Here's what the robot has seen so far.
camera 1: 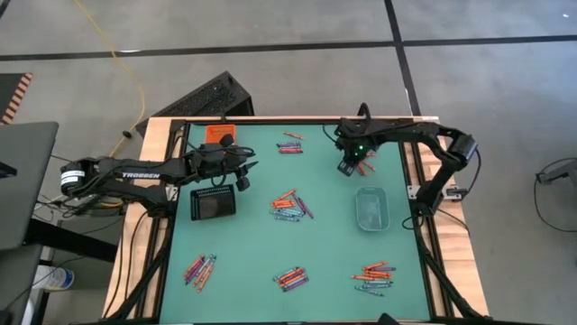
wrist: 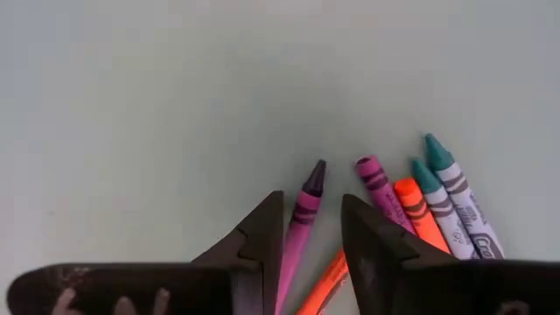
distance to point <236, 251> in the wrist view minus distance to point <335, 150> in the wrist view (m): -0.04
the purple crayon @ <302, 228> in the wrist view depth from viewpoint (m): 0.11
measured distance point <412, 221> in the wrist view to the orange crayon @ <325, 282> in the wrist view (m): 0.04
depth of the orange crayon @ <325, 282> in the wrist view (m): 0.11
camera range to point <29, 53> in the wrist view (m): 0.09
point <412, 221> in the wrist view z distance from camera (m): 0.11
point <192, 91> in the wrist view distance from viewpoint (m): 0.10
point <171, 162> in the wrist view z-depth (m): 0.10
